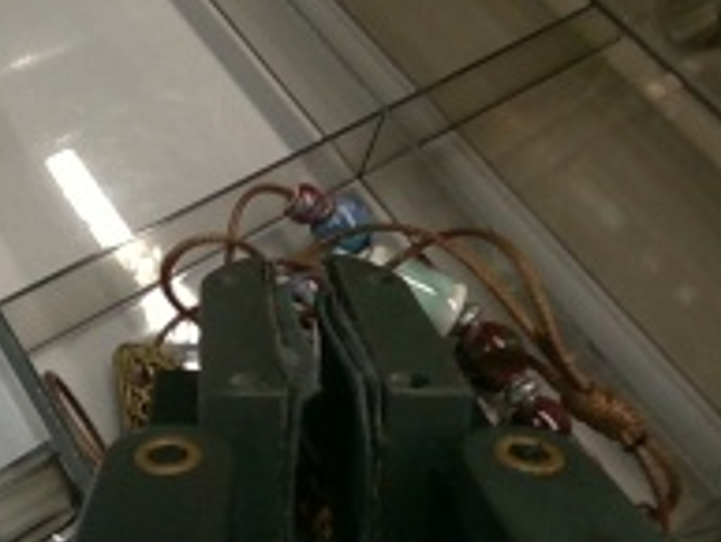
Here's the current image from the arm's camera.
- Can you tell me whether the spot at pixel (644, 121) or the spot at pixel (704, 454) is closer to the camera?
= spot at pixel (704, 454)
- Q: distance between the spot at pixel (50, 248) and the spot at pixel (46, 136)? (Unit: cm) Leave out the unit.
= 2.2
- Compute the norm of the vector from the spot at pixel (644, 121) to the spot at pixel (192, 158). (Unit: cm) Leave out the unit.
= 8.7
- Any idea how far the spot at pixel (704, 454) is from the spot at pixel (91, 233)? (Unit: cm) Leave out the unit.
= 10.2
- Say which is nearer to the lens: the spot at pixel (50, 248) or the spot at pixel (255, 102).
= spot at pixel (50, 248)
